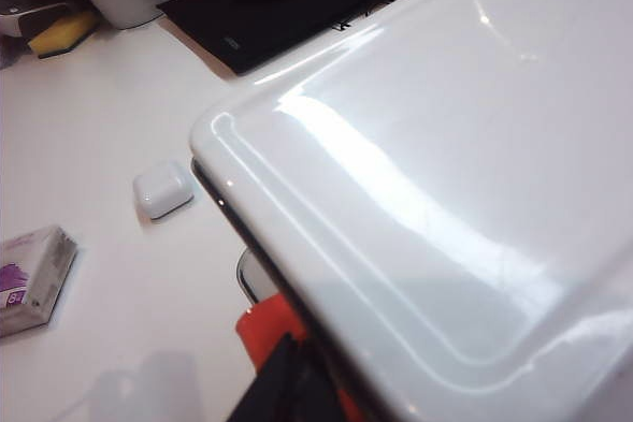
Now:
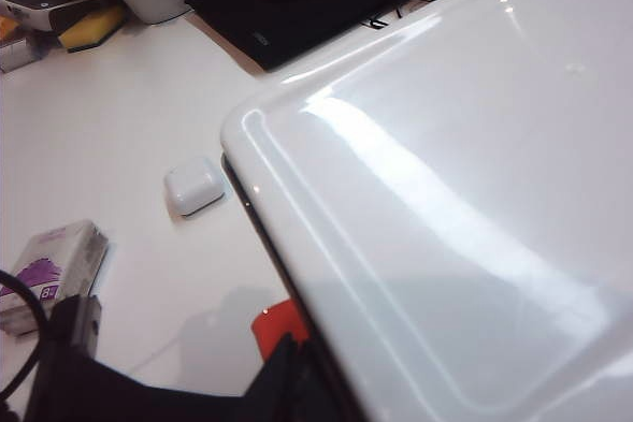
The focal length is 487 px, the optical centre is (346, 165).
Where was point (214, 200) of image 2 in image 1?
[184, 202]
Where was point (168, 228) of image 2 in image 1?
[137, 231]
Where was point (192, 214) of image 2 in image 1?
[162, 217]
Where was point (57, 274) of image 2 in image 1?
[24, 279]
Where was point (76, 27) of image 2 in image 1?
[47, 33]
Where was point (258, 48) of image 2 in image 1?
[229, 52]
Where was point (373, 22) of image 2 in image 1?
[343, 25]
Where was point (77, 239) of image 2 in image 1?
[45, 245]
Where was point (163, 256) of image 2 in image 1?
[133, 259]
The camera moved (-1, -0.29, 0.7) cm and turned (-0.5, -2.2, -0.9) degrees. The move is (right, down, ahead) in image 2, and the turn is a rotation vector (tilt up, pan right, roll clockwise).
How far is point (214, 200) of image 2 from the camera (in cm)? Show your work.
Same point in image 1: (184, 202)
Lens distortion: small
With the camera's turn undone = (184, 202) rotated by (0.5, 2.2, 0.9) degrees = (204, 195)
Parallax in x = 204 - 214 = -10 px
Pixels from centre = 204 - 346 = -142 px
Depth = (focal length × move right - pixels from centre × move ahead) / parallax = (487 × (-1) - (-142) × 0.7) / (-10) = (-487 - (-99.4)) / (-10) = -387.6 / (-10) = 38.8 cm
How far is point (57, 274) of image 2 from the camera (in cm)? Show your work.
Same point in image 1: (24, 279)
Lens distortion: small
With the camera's turn undone = (24, 279) rotated by (0.5, 2.2, 0.9) degrees = (49, 267)
Parallax in x = 49 - 57 = -8 px, too small to triangulate
Depth ≈ 33.0 cm
